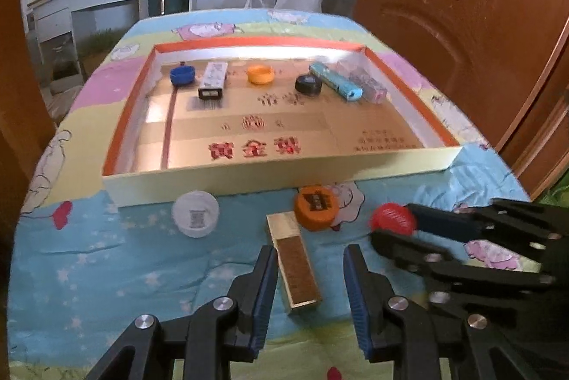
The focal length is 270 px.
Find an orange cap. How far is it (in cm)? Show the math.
Pixel: (316, 206)
Edges: (316, 185), (316, 230)
Apparent size = 230 - 185 = 45 px
Real size: about 3.1 cm
Distance from the camera = focal length * real size / apparent size = 270 * 3.1 / 45 = 18.6 cm
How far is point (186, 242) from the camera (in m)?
0.152
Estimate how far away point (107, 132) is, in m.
0.193
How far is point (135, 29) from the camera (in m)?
0.387
